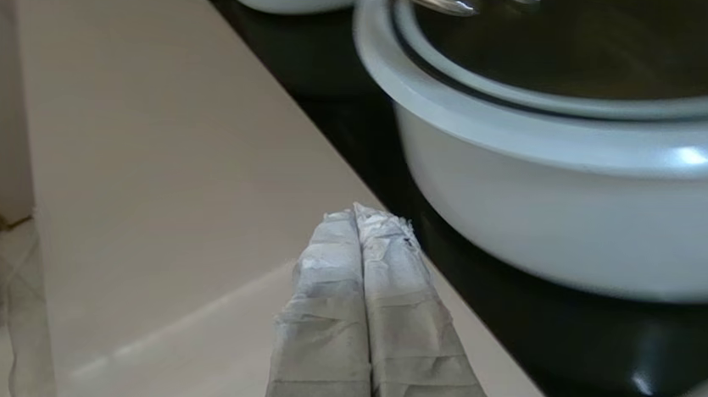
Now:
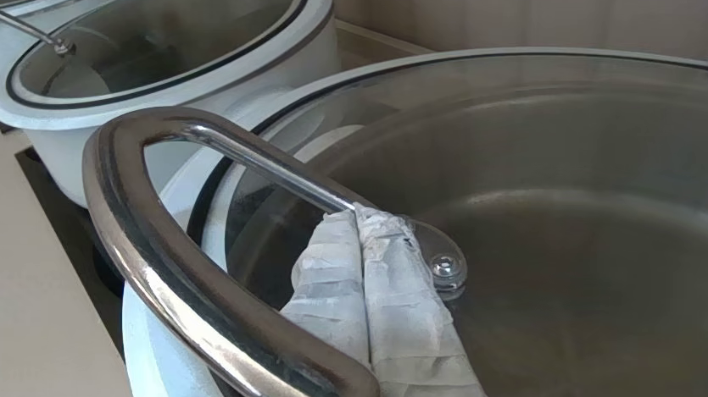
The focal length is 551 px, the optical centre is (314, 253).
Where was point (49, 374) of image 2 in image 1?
[234, 106]
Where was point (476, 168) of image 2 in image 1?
out of view
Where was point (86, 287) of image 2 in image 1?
[255, 56]
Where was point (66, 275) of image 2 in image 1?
[239, 50]
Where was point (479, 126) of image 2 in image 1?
out of view
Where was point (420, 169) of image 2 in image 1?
out of view
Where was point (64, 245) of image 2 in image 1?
[234, 32]
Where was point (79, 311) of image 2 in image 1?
[251, 70]
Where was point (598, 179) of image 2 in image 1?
out of view
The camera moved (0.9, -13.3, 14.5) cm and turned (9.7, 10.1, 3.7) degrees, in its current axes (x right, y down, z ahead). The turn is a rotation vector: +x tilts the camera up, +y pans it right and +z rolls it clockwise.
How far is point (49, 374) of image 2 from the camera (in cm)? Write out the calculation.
In image 1: (234, 106)
Lens distortion: small
Corrected for the turn = (234, 106) rotated by (-9.7, -10.1, -3.7) degrees = (128, 207)
Parallax in y = 207 - 374 = -167 px
Pixels from centre = 207 - 253 = -46 px
Depth = (focal length * move down - pixels from centre * move ahead) / parallax = (551 * (-13.3) - (-46) * 14.5) / (-167) = (-7328.3 - (-667)) / (-167) = -6661.3 / (-167) = 39.9 cm
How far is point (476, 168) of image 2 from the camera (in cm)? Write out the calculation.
In image 1: out of view, so can't triangulate
Estimated depth ≈ 29.7 cm
